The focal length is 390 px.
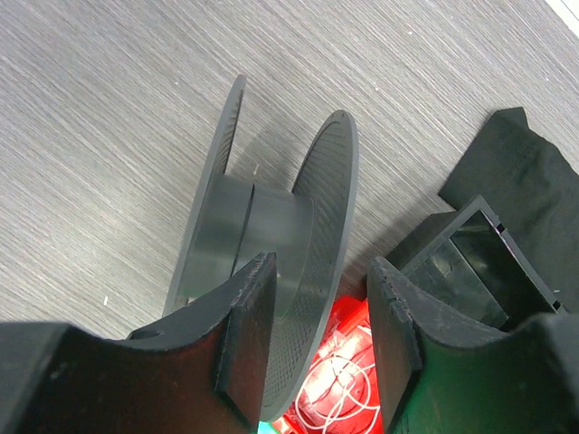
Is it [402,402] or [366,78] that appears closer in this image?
[402,402]

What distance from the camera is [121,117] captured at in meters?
0.344

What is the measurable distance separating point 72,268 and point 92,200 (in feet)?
0.191

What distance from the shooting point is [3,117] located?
330mm

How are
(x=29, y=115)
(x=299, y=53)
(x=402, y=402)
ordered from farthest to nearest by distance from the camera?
1. (x=299, y=53)
2. (x=29, y=115)
3. (x=402, y=402)

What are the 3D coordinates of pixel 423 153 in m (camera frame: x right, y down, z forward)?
(0.138, -0.065, 0.389)

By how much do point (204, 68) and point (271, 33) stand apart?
72 millimetres

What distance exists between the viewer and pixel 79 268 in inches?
13.17

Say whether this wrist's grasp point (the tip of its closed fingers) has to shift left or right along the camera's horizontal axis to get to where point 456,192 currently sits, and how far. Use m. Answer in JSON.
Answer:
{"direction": "right", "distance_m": 0.161}

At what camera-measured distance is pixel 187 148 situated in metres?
0.352

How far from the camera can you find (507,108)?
403 millimetres

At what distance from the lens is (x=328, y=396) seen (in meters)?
0.356

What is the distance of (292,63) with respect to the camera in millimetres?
370

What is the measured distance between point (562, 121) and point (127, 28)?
1.509ft

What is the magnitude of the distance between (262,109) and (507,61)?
280 millimetres

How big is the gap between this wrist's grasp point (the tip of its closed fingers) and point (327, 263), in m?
0.042

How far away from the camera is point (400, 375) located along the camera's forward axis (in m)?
0.081

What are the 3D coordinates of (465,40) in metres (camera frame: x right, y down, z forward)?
(0.189, -0.190, 0.402)

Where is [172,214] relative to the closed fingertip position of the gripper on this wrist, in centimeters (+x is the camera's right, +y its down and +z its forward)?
(-11.2, -2.1, 19.9)

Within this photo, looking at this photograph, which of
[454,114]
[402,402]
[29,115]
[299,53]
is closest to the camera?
[402,402]

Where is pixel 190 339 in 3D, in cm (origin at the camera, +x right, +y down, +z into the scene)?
(-1.8, 2.2, 7.3)

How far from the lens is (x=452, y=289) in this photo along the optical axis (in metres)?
0.387

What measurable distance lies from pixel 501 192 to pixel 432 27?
7.37 inches

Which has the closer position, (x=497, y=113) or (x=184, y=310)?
(x=184, y=310)

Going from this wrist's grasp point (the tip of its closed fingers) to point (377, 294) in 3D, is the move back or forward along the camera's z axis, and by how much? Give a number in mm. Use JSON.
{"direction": "back", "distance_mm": 36}

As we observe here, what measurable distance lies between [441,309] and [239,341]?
1.86 inches

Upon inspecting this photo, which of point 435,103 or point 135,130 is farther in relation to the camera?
point 435,103
